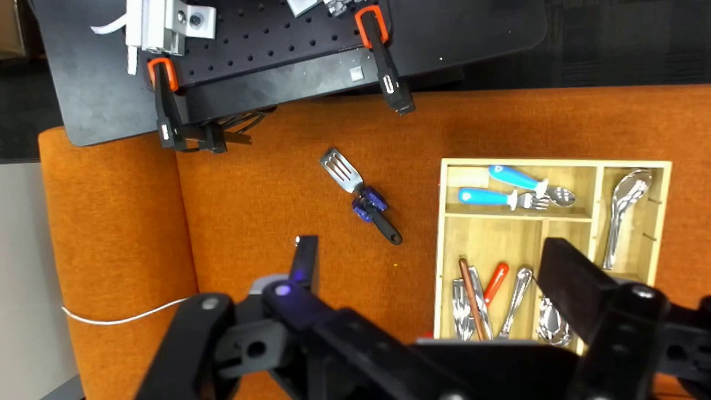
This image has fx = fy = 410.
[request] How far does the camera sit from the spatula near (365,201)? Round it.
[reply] ~74 cm
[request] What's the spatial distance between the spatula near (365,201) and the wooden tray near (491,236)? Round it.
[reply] ~23 cm
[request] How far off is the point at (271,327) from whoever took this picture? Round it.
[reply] ~11 cm
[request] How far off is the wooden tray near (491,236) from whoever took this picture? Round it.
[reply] ~65 cm
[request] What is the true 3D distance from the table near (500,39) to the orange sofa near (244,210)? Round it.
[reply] ~60 cm
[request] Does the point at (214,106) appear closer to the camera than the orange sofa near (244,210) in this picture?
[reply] yes
